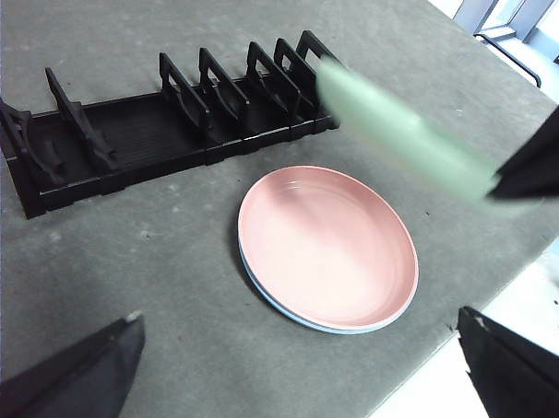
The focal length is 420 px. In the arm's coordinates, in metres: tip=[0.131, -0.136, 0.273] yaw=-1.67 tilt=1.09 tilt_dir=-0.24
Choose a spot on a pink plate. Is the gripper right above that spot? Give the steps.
Pink plate: at (328, 249)
Spot straight below the gripper: below the image
Offset right in the image ≈ 0.093 m
Offset up in the image ≈ 0.224 m
Image right, in the arm's axes = (cos(yaw), sin(yaw)) = (cos(-1.67), sin(-1.67)) = (-0.099, -0.995)
Image up, in the arm's axes = (-sin(yaw), cos(yaw)) = (0.995, -0.099)
Move = offset right × image right + offset up × image up = 0.093 × (-0.099, -0.995) + 0.224 × (0.995, -0.099) = (0.214, -0.115) m
New position = tip + move = (0.131, -0.136) + (0.214, -0.115) = (0.345, -0.251) m
Length of the move = √(0.214² + (-0.115)²) = 0.243 m
Lined up (within 0.02 m)? 0.243 ≥ 0.02, so no
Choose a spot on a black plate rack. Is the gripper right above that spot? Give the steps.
Black plate rack: at (70, 154)
Spot straight below the gripper: below the image
Offset right in the image ≈ -0.191 m
Offset up in the image ≈ 0.283 m
Image right, in the arm's axes = (cos(yaw), sin(yaw)) = (cos(-1.67), sin(-1.67)) = (-0.099, -0.995)
Image up, in the arm's axes = (-sin(yaw), cos(yaw)) = (0.995, -0.099)
Move = offset right × image right + offset up × image up = -0.191 × (-0.099, -0.995) + 0.283 × (0.995, -0.099) = (0.300, 0.162) m
New position = tip + move = (0.131, -0.136) + (0.300, 0.162) = (0.431, 0.026) m
Length of the move = √(0.300² + 0.162²) = 0.341 m
Lined up (within 0.02 m)? 0.341 ≥ 0.02, so no
